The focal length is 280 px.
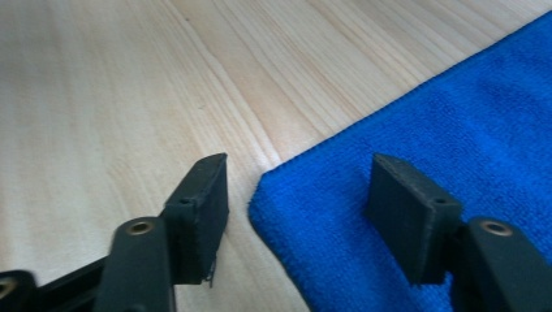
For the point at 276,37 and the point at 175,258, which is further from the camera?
the point at 276,37

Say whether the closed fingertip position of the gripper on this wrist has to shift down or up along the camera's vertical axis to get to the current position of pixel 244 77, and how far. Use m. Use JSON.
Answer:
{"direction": "up", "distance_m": 0.046}

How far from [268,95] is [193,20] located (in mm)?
72

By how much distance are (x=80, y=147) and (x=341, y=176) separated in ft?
0.38

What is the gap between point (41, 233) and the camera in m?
0.11

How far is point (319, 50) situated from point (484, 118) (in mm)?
85

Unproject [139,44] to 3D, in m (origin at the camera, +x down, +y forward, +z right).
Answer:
(-0.061, 0.155, -0.075)

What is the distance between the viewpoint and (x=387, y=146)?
0.12 meters

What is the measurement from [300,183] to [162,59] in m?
0.10

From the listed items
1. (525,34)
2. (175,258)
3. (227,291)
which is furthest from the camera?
(525,34)

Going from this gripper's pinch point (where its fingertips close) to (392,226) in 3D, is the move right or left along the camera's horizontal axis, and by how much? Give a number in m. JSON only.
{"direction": "right", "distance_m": 0.024}

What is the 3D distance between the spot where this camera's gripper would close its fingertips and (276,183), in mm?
10

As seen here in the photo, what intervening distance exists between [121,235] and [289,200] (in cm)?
6.2

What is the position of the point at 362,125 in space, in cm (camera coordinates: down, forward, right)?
(-1.3, 12.6, 3.9)

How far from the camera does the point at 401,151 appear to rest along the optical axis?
0.12m

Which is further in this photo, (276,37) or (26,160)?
(276,37)

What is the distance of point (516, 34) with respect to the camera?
0.493 ft

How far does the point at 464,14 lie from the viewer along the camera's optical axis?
16.0 cm

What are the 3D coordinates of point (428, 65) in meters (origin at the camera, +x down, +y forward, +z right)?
(-0.046, 0.143, 0.078)

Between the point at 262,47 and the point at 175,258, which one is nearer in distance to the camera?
the point at 175,258

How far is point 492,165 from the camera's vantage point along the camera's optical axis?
115 millimetres

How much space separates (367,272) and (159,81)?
0.13m

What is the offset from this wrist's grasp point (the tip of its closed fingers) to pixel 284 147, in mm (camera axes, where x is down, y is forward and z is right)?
(-10, 12, -5)

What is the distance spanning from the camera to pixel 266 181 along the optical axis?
0.373 feet

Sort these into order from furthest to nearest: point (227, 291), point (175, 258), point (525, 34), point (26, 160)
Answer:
point (525, 34), point (26, 160), point (227, 291), point (175, 258)

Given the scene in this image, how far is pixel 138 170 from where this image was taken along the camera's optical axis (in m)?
0.12

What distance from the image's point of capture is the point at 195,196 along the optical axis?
0.225 ft
